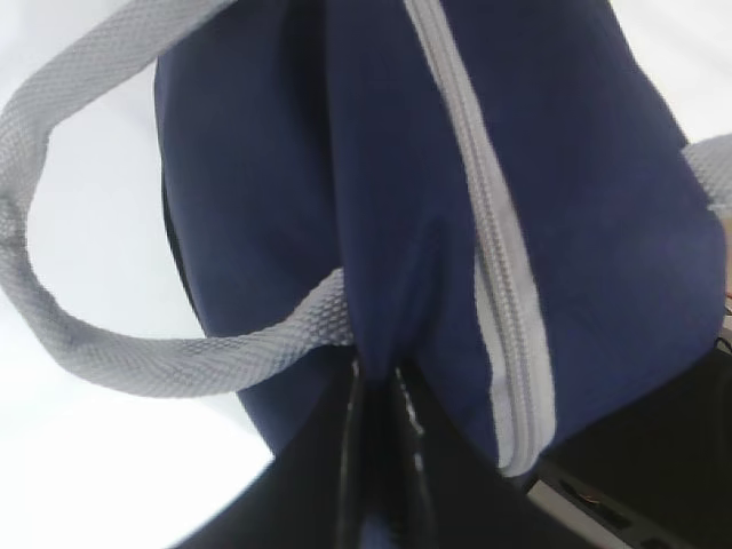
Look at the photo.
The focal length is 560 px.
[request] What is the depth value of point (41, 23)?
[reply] 34.8 cm
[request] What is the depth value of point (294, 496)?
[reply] 7.1 cm
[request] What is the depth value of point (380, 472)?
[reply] 10.0 cm
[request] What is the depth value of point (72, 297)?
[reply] 33.9 cm
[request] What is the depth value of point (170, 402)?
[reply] 33.5 cm
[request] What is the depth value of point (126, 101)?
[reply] 34.6 cm
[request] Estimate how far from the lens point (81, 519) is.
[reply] 33.0 cm
